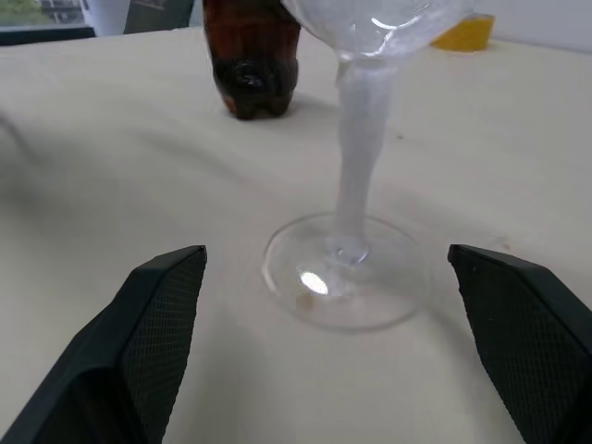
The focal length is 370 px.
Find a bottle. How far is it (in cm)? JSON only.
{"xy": [253, 34], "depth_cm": 26.0}
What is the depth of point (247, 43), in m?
0.264
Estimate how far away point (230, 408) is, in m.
0.107
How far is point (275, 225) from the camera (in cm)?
19.5
